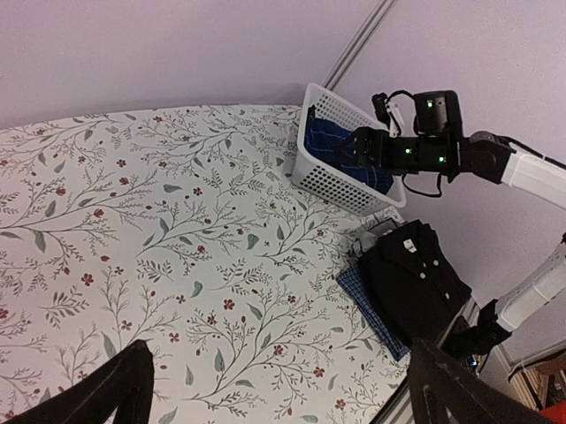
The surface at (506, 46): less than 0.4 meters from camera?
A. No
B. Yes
A. No
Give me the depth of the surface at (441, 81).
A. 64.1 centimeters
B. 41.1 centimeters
A. 64.1 centimeters
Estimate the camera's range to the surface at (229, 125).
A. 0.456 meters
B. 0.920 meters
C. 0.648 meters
C. 0.648 meters
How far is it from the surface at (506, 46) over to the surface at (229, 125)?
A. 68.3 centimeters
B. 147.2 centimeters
A. 68.3 centimeters
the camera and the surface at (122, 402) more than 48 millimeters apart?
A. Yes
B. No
A. Yes
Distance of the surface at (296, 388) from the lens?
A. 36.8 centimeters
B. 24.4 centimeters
A. 36.8 centimeters
